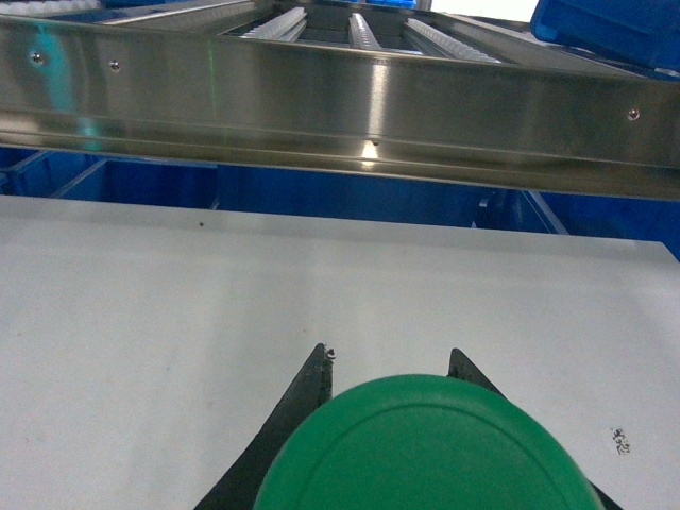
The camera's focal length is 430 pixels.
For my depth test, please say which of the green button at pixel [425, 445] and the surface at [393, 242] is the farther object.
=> The surface at [393, 242], it's more distant.
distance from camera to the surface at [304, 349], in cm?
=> The depth is 33.0 centimeters.
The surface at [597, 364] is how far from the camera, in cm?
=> It's 34.6 centimeters away.
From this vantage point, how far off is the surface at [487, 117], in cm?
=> The surface at [487, 117] sits about 34.5 centimeters away.
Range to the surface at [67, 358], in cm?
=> Close to 30.7 centimeters.
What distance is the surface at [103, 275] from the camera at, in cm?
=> Depth: 36.8 centimeters.
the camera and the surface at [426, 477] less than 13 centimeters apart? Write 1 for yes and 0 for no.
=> 1
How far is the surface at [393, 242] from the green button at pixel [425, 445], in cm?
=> It comes to 37.2 centimeters.
